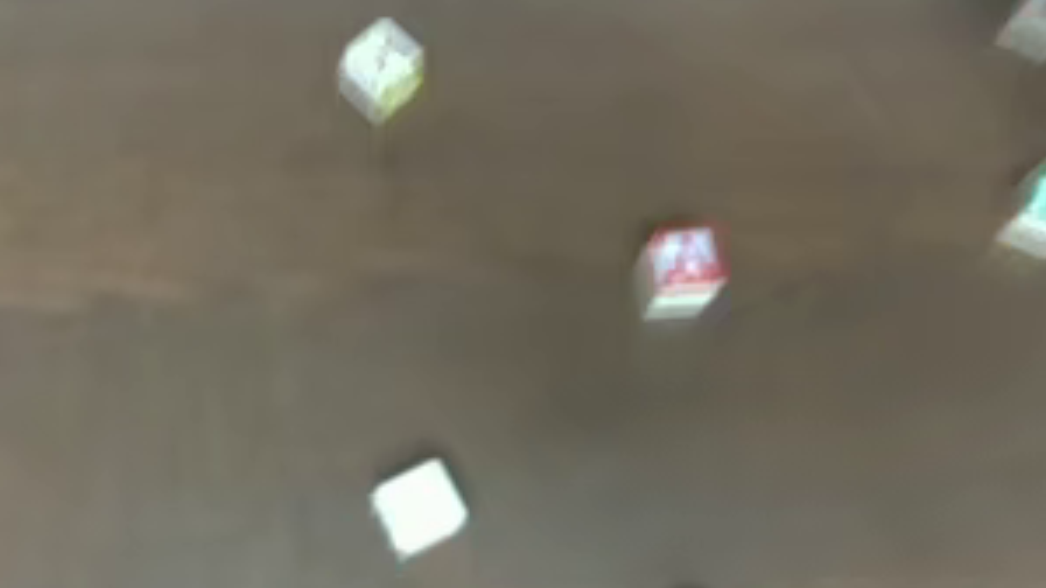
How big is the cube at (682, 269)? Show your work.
Actual size ≈ 4.3 cm
Opposite edges: (682, 229), (682, 316)
Size in the image = 316 − 229 = 87 px
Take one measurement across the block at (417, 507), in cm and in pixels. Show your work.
Actual size ≈ 3.7 cm
Opposite edges: (382, 526), (457, 488)
Size in the image = √((457 − 382)² + (526 − 488)²) = 84 px
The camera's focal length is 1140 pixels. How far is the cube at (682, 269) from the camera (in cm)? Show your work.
Distance = focal length × actual size ÷ size in the image = 1140 × 4.3 ÷ 87 = 56.3 cm
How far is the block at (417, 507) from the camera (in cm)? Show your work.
Distance = focal length × actual size ÷ size in the image = 1140 × 3.7 ÷ 84 = 50.2 cm
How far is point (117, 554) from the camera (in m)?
0.527
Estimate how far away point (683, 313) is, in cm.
57.0
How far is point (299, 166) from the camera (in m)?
0.602
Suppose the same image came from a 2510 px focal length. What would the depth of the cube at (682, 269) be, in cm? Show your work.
Distance = focal length × actual size ÷ size in the image = 2510 × 4.3 ÷ 87 = 124.1 cm
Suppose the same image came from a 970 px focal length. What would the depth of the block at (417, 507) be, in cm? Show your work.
Distance = focal length × actual size ÷ size in the image = 970 × 3.7 ÷ 84 = 42.7 cm
